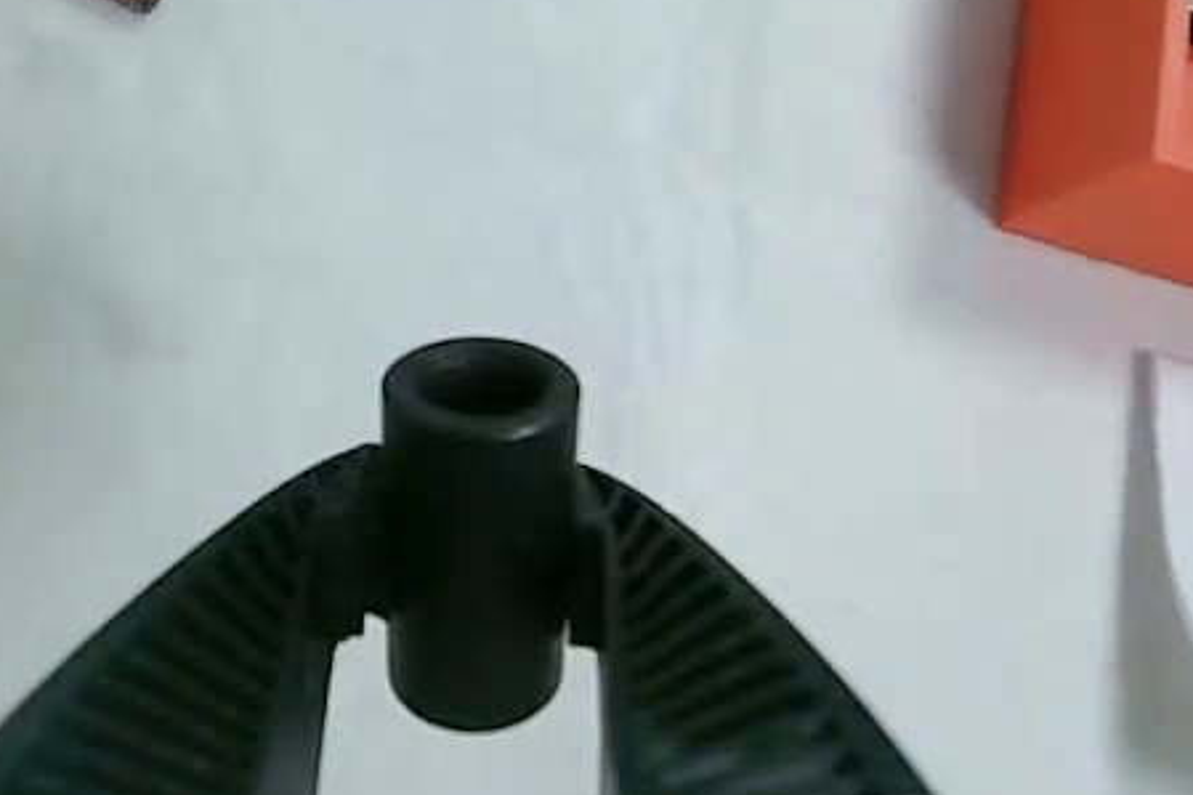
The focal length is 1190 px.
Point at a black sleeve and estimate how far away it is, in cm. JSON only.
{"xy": [482, 530], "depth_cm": 12.2}
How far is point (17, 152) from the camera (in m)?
0.229
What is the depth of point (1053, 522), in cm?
25.7
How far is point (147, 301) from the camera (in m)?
0.228
